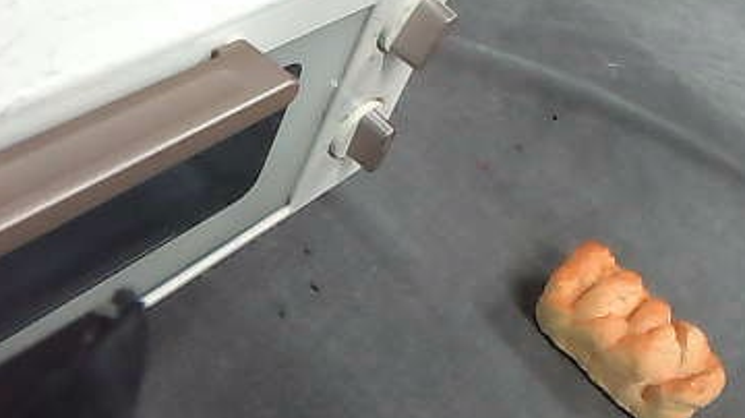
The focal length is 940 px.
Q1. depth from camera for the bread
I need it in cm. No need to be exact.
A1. 49cm.

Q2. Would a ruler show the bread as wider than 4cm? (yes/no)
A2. Yes.

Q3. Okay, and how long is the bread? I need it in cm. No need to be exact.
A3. 10cm.

